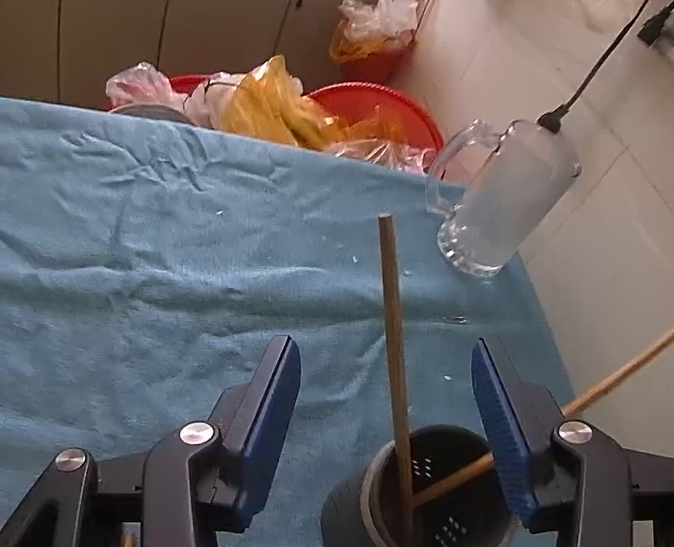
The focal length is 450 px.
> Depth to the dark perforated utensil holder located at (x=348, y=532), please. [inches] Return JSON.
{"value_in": 8.3}
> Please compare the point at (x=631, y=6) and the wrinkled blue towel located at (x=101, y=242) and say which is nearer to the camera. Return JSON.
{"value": "wrinkled blue towel located at (x=101, y=242)"}
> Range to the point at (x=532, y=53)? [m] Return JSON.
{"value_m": 0.632}
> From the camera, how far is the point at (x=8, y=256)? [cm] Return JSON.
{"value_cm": 28.0}
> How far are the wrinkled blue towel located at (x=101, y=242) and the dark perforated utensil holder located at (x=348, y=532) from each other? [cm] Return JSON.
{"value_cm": 27.4}
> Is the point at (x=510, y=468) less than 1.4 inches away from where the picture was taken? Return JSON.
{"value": false}
